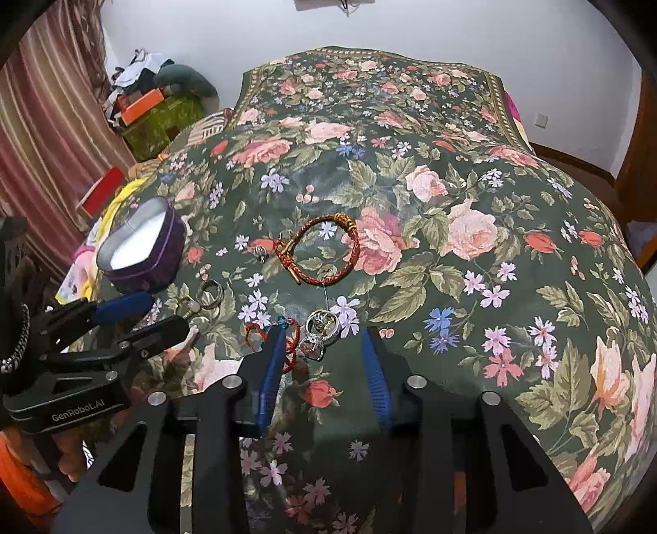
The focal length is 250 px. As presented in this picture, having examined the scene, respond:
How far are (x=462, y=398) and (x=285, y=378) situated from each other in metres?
0.102

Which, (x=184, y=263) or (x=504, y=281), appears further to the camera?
(x=184, y=263)

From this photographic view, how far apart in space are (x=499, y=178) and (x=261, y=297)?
19.7cm

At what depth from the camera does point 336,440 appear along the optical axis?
105 mm

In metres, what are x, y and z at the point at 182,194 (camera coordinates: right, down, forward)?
(-0.169, -0.095, 0.270)

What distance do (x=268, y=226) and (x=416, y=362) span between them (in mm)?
158

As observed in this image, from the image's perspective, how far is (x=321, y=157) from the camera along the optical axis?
0.695 ft

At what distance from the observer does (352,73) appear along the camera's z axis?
1.772 feet

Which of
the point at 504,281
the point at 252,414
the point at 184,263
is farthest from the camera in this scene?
the point at 184,263

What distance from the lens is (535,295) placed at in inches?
3.40

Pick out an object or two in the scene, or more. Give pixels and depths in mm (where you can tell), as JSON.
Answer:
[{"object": "red beaded cord", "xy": [290, 349]}, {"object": "tin", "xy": [144, 263], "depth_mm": 168}, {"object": "bracelet", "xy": [325, 251]}, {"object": "striped curtain", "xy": [41, 123]}, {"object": "silver trinket", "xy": [322, 333], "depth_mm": 152}]

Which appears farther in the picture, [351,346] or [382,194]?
[382,194]

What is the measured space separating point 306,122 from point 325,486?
338 millimetres

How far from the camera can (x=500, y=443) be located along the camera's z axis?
4.3cm

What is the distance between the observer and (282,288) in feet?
0.573

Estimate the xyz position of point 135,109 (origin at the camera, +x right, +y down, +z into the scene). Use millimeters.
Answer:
(-1084, -957, 955)

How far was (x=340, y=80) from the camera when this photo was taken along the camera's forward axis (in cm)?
53.5

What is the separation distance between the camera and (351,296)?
0.164 metres
